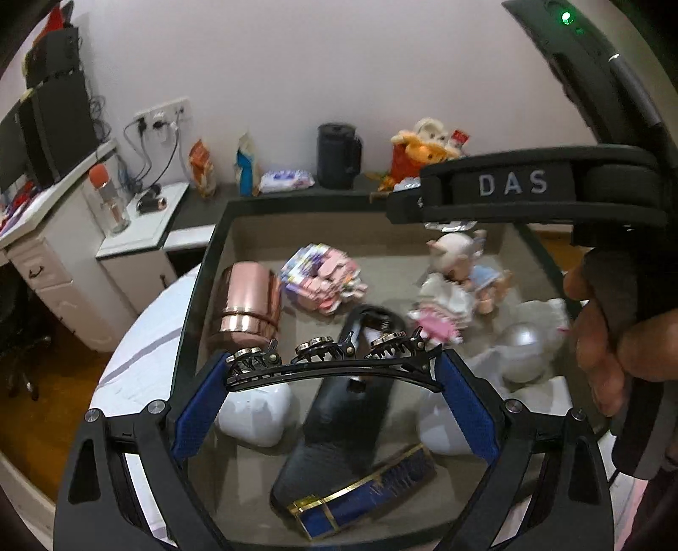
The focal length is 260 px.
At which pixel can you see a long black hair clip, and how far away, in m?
(339, 368), 0.100 m

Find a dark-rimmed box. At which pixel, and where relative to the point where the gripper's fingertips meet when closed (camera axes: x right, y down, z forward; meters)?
[204,271], offset (-0.080, -0.039, 0.018)

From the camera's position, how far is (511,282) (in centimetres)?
22.3

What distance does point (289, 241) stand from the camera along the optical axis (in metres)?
0.23

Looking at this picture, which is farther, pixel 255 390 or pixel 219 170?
pixel 219 170

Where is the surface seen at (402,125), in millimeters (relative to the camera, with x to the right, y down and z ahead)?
(275, -602, 876)

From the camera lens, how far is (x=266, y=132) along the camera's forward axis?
0.83 meters

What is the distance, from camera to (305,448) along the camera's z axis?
0.12 meters

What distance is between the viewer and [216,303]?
0.492 ft

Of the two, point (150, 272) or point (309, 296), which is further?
point (150, 272)

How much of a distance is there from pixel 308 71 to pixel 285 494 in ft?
3.31

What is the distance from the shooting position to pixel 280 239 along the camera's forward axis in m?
0.22

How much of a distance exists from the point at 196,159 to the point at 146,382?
0.84m

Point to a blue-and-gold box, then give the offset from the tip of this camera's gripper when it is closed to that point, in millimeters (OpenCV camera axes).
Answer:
(365, 496), offset (16, 71, -37)

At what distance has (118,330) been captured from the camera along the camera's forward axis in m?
0.74

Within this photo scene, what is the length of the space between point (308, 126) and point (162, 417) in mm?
988

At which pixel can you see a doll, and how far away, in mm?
(462, 271), 194 mm

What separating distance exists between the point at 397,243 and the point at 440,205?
163mm

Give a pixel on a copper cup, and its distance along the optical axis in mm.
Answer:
(250, 305), 146 mm

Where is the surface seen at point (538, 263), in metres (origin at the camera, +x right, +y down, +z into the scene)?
(0.191, -0.014, 0.186)

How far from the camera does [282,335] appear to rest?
18.0 cm

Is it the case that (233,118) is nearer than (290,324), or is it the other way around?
(290,324)

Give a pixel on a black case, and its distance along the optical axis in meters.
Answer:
(339, 424), 0.129 meters
